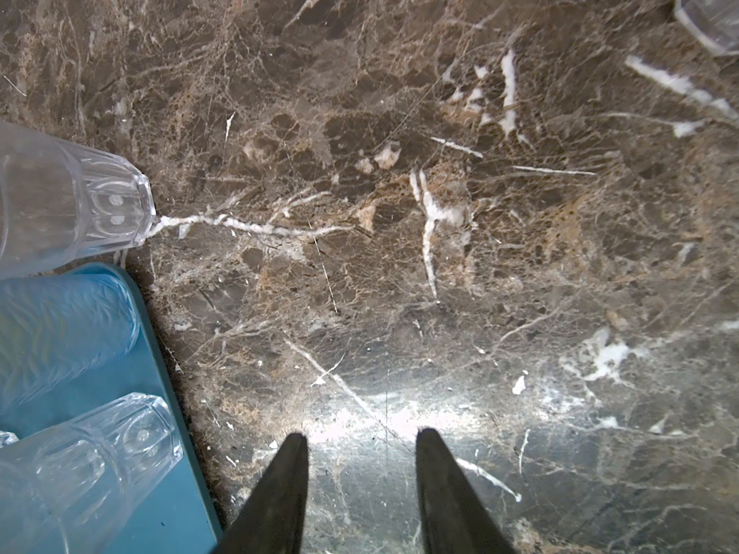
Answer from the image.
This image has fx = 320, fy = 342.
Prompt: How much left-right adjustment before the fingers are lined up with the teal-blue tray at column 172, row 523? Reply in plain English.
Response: 16 cm to the left to line up with the teal-blue tray.

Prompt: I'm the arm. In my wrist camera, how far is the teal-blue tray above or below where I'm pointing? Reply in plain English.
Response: Just 21 cm down.

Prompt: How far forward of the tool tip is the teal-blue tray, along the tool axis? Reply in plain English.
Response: 9 cm ahead.

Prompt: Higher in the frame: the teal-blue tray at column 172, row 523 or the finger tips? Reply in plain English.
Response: In the frame, the finger tips appear higher than the teal-blue tray at column 172, row 523.

